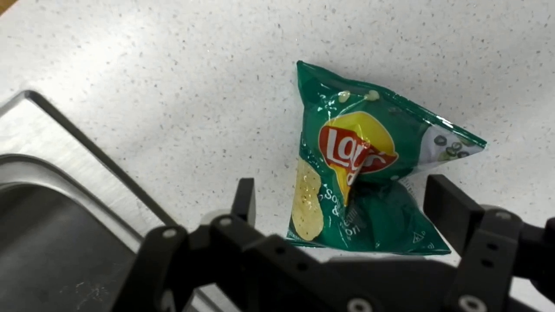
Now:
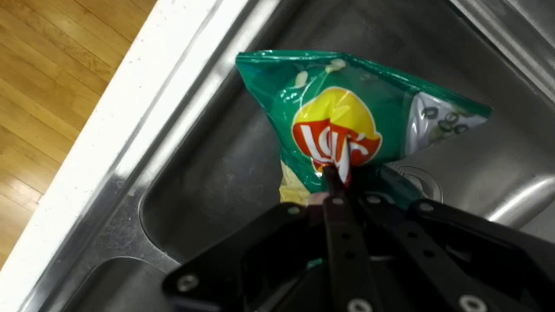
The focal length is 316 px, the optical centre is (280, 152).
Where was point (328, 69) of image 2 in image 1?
moved
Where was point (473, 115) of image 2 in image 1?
moved
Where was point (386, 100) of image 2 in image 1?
moved
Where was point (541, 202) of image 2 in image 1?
out of view
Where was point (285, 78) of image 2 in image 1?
moved
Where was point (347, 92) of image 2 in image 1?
moved
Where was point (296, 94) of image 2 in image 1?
moved
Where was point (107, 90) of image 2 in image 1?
out of view
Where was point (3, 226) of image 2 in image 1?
out of view
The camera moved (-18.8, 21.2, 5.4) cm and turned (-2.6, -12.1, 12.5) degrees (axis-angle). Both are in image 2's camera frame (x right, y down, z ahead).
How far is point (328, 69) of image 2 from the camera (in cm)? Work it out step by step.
Same point in image 1: it moved, so can't triangulate
Depth ≈ 14.4 cm
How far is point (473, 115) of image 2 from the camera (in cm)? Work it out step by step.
Same point in image 1: it moved, so can't triangulate
Depth ≈ 13.7 cm
